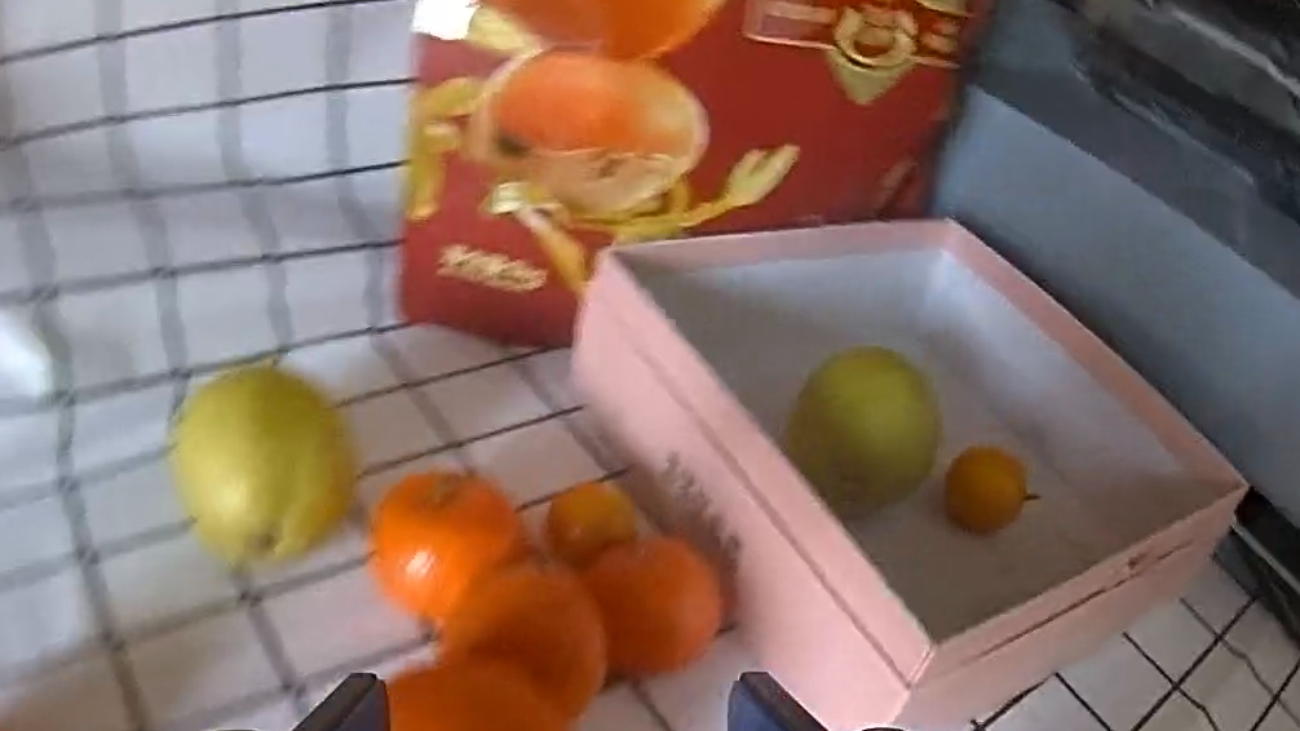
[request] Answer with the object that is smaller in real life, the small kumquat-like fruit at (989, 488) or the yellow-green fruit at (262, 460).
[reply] The small kumquat-like fruit.
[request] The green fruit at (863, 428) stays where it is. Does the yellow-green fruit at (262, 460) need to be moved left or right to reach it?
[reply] Right.
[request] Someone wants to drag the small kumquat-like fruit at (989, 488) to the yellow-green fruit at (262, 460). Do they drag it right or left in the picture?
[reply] Left.
